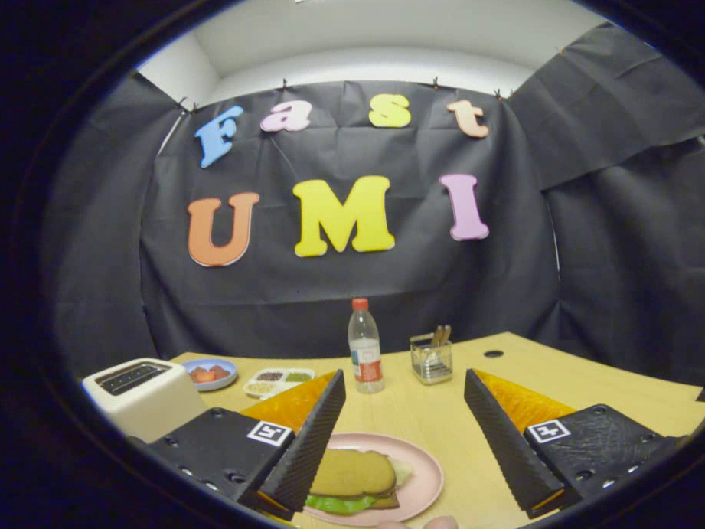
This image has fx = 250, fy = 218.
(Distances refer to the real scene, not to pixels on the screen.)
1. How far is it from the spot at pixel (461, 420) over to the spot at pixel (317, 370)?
16.3 inches
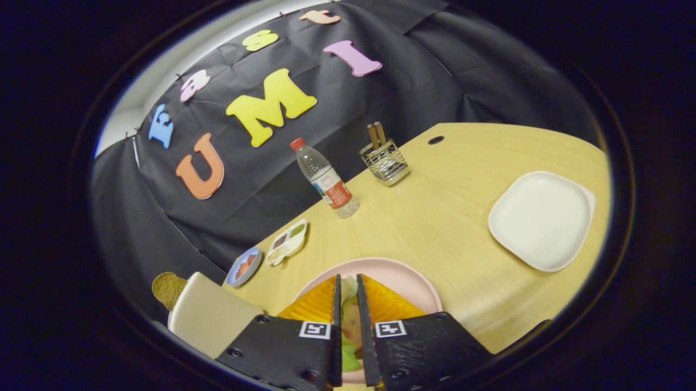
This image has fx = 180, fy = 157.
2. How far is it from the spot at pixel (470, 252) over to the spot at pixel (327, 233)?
12.7 inches
